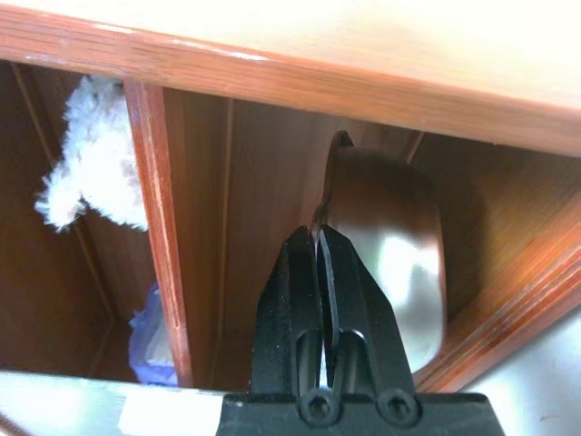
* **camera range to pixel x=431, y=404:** 0.061 meters
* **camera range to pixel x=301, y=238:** 0.103 meters
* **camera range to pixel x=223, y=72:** 0.087 meters
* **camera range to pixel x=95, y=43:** 0.086 meters
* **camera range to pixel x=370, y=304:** 0.077 meters
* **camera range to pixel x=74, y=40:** 0.086 meters
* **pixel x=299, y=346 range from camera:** 0.070 meters
